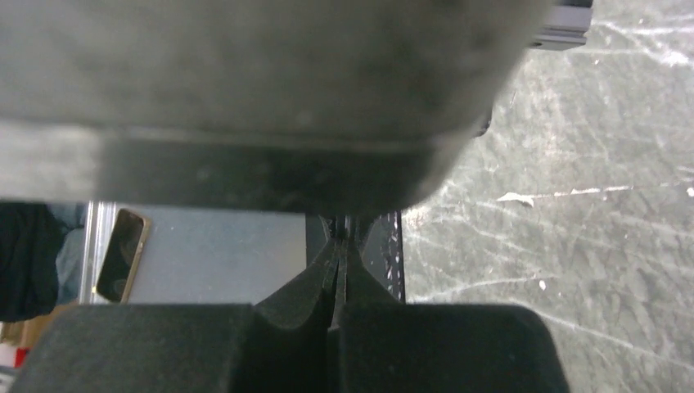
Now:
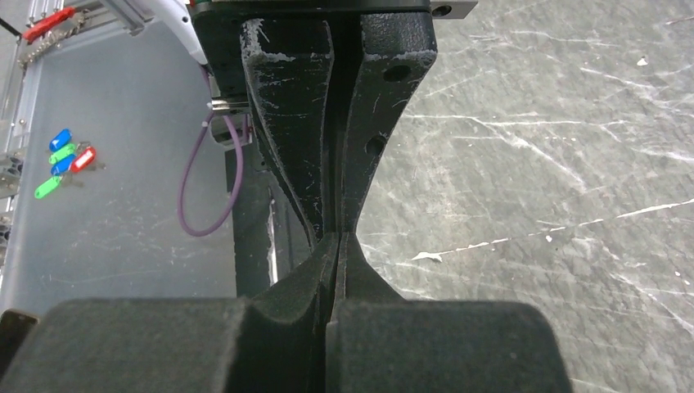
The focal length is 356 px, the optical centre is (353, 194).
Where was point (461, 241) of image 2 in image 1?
[562, 185]
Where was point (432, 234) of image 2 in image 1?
[526, 173]
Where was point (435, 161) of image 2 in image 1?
[543, 83]
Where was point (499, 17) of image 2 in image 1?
out of view
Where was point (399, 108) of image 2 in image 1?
moved
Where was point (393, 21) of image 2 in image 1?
moved
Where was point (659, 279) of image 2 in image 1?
out of view
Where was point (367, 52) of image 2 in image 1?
moved
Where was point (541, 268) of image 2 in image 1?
[670, 228]
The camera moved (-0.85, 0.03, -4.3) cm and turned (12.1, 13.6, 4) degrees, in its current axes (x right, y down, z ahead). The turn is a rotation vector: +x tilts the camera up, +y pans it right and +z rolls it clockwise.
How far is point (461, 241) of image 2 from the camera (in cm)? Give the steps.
Match in image 1: (562, 185)
Lens distortion: small
Without the rotation = (562, 185) rotated by (-12.1, -13.6, -4) degrees = (464, 248)
Shift in y = 248 - 241 = 7 px, too small to triangulate
Estimated depth ≈ 41.3 cm
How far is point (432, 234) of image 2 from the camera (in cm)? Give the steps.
Match in image 1: (526, 173)
Lens distortion: small
Without the rotation = (526, 173) rotated by (-12.1, -13.6, -4) degrees = (432, 239)
Shift in y = 239 - 234 = 5 px, too small to triangulate
Estimated depth ≈ 42.2 cm
